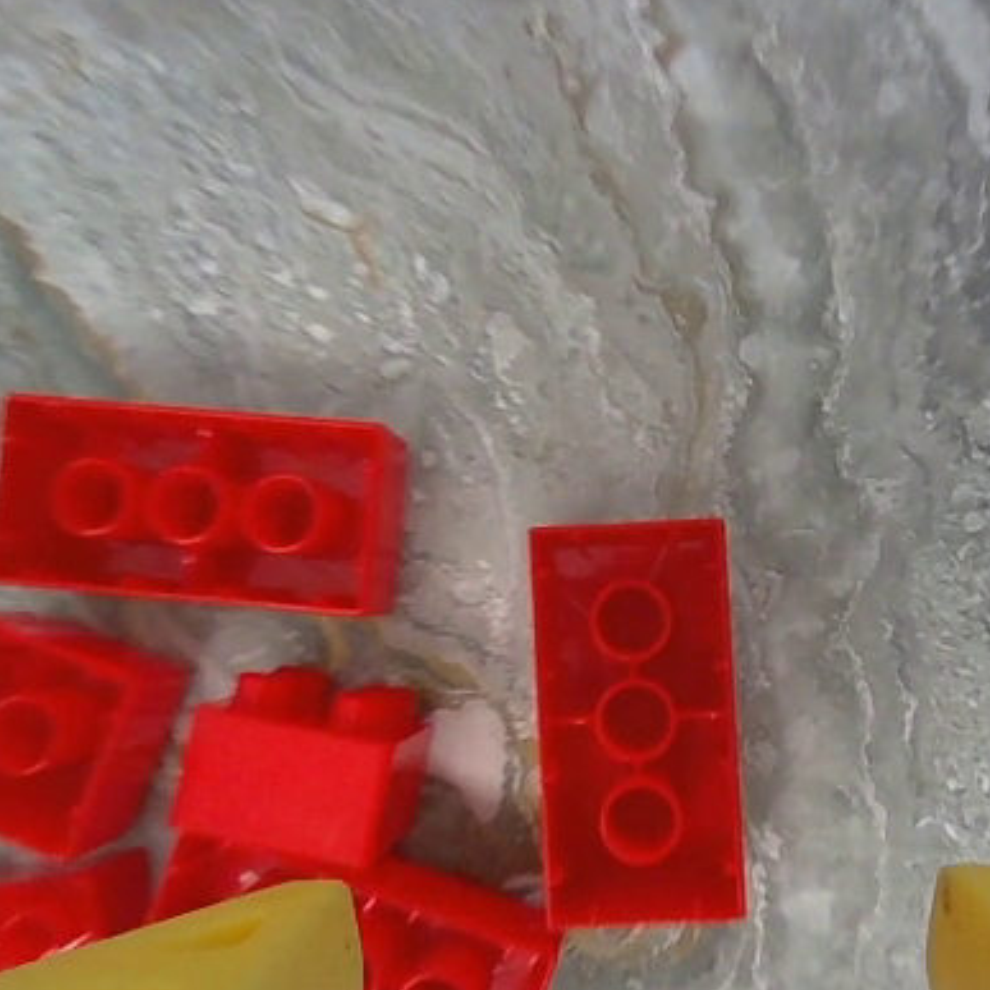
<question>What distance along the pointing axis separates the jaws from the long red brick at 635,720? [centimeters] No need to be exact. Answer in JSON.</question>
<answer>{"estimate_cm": 6}</answer>
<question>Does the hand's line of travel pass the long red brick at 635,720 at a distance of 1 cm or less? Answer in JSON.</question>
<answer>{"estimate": false}</answer>
